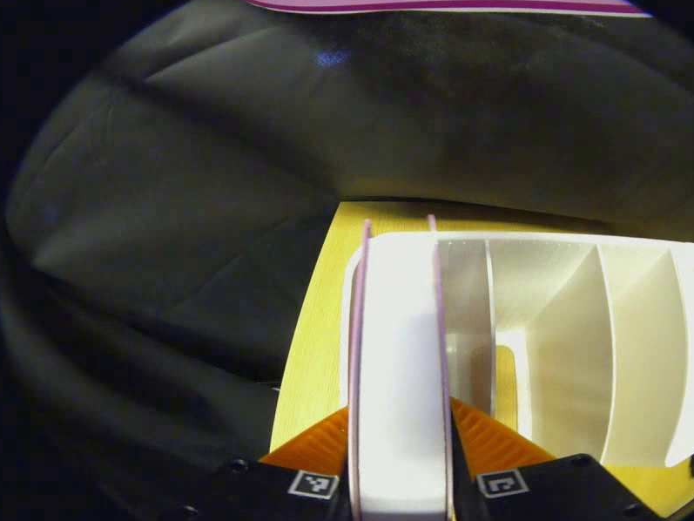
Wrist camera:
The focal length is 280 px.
Estimate how far from the lens point [413, 496] is. Answer: About 2.6 inches.
Say which is more distant from the camera: point [272, 476] or point [437, 427]. Answer: Point [437, 427].
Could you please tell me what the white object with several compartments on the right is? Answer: It appears to be a white organizer or rack with upright dividers.
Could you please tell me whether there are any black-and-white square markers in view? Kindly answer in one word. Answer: Yes
If I'm looking through this camera, how far away is point [428, 320]? Answer: About 4.6 inches.
Taking point [445, 464] as the reference, how far behind it is the spot at [398, 383] in depth? Answer: About 1.2 inches.
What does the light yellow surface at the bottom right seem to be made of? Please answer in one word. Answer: Wood
